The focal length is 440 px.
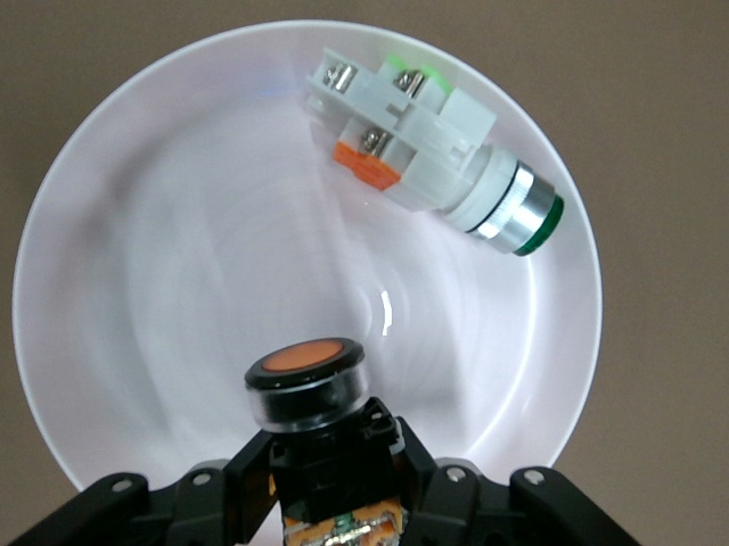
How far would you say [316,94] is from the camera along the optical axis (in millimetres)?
125

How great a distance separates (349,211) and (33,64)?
0.110m

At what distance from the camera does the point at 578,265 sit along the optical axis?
0.147m

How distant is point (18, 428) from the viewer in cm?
15.1

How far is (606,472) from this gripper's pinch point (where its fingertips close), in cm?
10.9

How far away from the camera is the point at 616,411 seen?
6.80 inches

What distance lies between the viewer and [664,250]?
0.547 feet

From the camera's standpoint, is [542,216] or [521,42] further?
[521,42]

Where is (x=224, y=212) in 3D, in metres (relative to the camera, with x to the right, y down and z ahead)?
(-0.047, -0.021, 0.147)

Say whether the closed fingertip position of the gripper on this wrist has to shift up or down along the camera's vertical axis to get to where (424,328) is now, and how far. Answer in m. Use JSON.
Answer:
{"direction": "up", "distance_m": 0.041}

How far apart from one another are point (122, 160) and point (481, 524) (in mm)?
143

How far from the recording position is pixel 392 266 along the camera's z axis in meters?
0.154

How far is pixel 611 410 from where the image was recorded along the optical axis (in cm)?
17.2

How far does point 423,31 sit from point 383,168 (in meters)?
0.064

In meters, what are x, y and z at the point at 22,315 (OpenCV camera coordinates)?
(-0.103, 0.012, 0.130)

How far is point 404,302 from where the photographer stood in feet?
0.511

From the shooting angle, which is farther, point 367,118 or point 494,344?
point 494,344

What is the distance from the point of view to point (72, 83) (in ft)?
0.460

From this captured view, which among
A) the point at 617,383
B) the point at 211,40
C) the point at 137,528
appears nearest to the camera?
the point at 137,528

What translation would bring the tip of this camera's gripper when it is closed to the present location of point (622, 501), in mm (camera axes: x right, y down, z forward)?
(115, 32, 14)

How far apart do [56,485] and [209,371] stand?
6.8 cm

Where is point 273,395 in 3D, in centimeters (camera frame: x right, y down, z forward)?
(-2.4, 3.1, 11.4)

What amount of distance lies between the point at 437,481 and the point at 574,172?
119 millimetres

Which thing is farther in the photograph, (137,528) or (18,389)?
(18,389)

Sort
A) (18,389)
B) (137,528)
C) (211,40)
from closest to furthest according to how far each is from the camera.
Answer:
1. (137,528)
2. (211,40)
3. (18,389)

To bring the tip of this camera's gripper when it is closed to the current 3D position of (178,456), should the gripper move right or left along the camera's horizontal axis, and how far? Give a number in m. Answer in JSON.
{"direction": "left", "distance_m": 0.056}

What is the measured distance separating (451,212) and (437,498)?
0.078 metres
